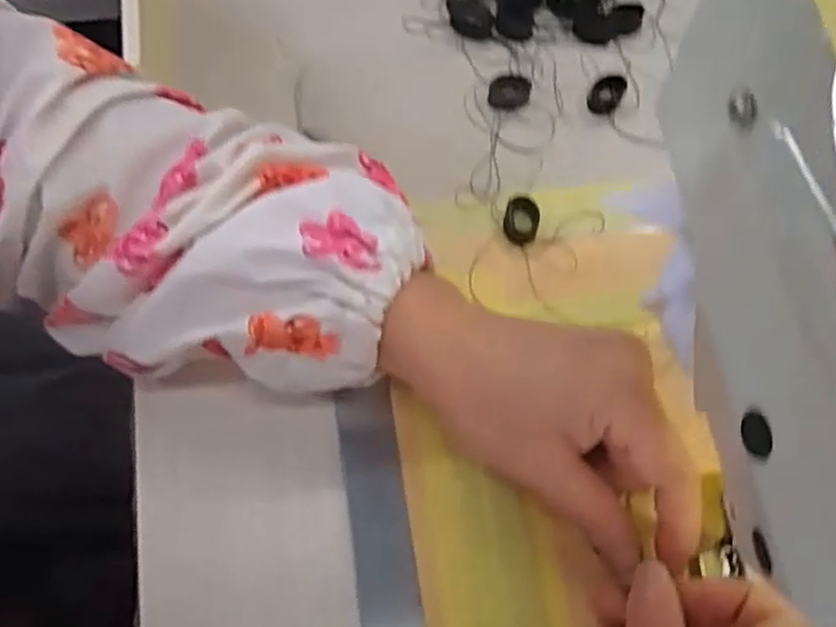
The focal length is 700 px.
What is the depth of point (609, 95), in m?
0.34
